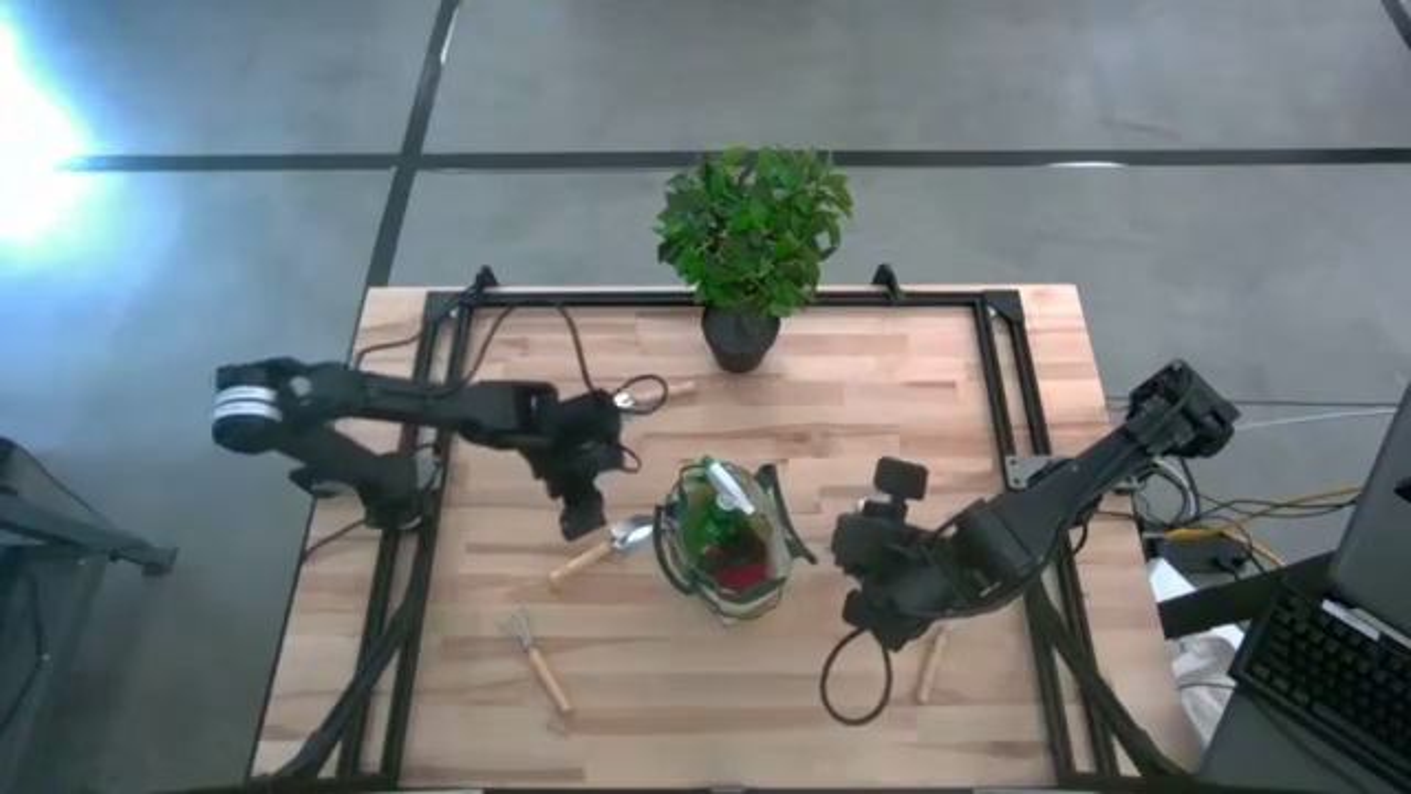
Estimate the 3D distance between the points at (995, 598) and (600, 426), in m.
0.462
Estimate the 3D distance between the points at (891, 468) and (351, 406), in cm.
56.1
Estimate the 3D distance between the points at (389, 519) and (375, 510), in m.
0.025
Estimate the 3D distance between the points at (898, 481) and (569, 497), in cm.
42.0
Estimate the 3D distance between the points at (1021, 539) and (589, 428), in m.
0.481
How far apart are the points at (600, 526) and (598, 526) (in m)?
0.003
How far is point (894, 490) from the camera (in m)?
0.759
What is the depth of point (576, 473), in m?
0.908
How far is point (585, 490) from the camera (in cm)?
91.8
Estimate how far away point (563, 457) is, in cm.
88.5
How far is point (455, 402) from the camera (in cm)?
76.4
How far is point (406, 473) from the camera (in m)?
0.919
